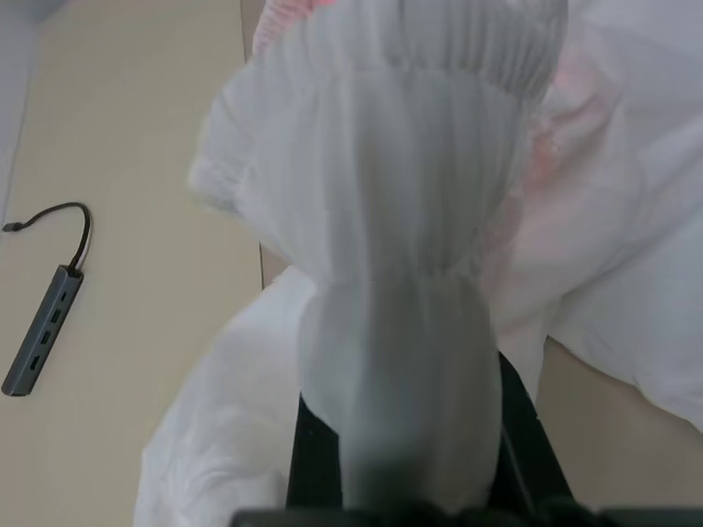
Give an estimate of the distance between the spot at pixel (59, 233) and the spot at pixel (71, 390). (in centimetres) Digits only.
17.1
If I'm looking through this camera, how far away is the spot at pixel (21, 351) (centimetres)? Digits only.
37.4
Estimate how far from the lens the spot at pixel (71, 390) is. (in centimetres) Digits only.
33.9
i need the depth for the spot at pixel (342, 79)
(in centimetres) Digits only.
6.3
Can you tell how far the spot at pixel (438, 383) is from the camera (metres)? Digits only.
0.063
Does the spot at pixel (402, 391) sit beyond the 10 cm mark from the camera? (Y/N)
N
